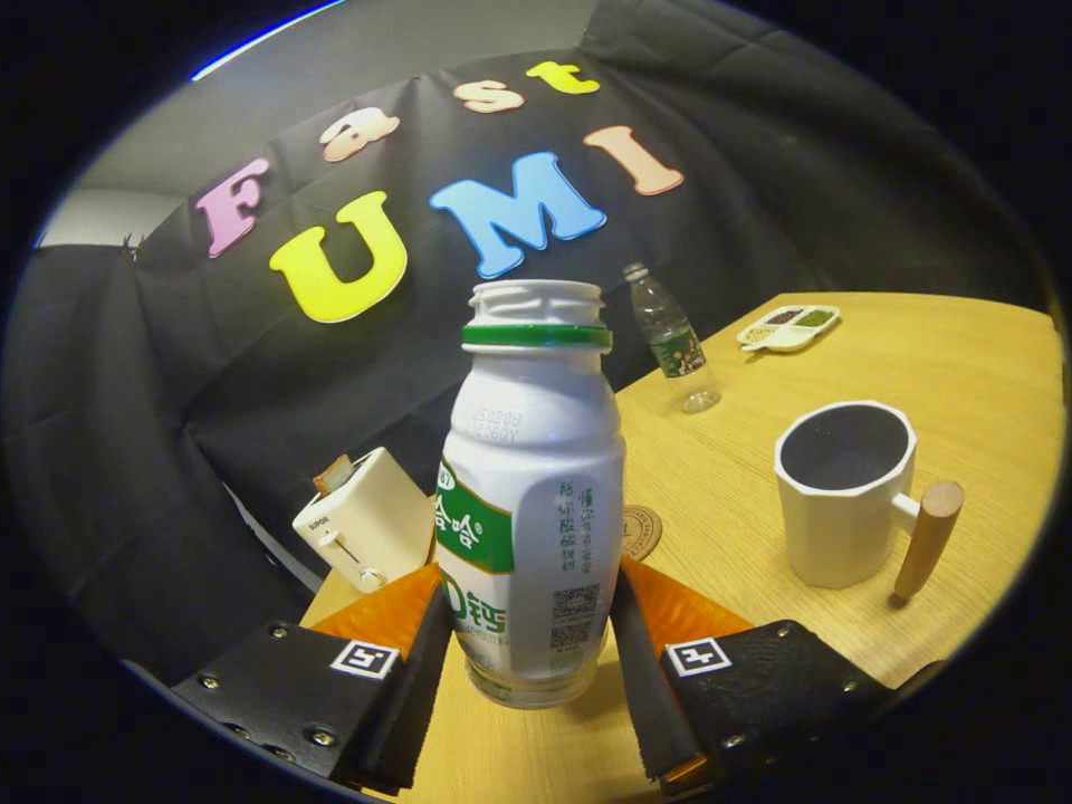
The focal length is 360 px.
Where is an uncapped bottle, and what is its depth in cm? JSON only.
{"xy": [530, 491], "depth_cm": 7.9}
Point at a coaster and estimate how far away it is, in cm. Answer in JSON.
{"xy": [642, 532], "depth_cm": 28.6}
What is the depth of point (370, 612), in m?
0.084
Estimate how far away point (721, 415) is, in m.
0.395
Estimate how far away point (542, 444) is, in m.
0.080
